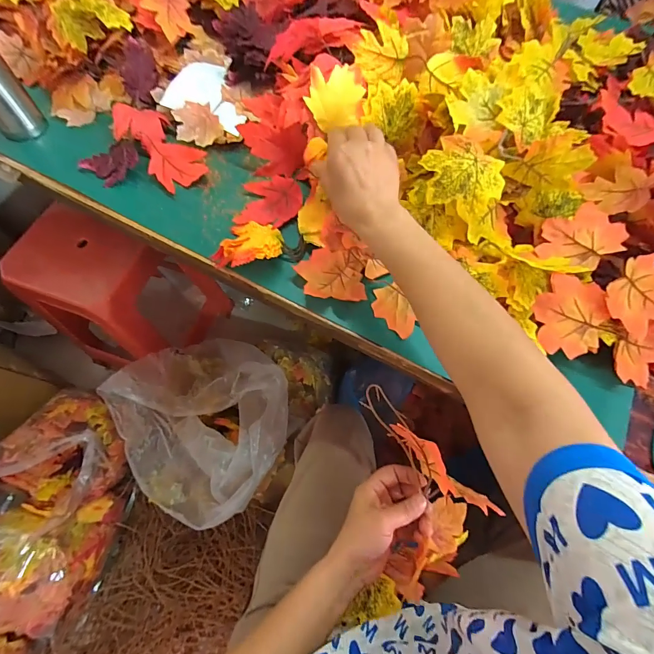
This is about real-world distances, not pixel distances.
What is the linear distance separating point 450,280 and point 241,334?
1.050m

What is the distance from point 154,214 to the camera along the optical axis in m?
0.494

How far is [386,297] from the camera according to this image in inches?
17.49

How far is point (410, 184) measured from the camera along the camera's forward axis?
46.0 cm

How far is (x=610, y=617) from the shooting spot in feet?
0.532

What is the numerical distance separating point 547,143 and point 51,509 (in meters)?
1.130

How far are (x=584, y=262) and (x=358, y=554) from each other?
1.324 feet

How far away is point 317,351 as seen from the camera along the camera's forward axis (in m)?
1.086

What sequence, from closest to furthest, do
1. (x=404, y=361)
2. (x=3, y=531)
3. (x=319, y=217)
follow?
(x=404, y=361)
(x=319, y=217)
(x=3, y=531)

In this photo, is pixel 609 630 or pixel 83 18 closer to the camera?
pixel 609 630

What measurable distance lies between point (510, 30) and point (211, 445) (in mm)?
870

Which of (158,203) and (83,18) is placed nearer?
(158,203)

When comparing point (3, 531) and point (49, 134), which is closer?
point (49, 134)

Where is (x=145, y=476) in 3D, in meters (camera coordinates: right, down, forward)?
(-0.387, 0.320, 0.750)

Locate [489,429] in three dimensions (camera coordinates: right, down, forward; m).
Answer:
(0.125, 0.079, 0.271)

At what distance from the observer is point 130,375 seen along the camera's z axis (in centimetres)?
80.2

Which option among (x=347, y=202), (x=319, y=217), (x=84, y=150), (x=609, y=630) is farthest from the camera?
(x=84, y=150)

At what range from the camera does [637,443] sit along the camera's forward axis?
38.5 cm

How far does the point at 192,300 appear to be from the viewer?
4.186 feet

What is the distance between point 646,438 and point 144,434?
0.858m

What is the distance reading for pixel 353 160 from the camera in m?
0.355

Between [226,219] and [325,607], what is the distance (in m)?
0.469

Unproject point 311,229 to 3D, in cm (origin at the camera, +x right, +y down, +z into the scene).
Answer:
(-2.1, -12.7, 46.2)
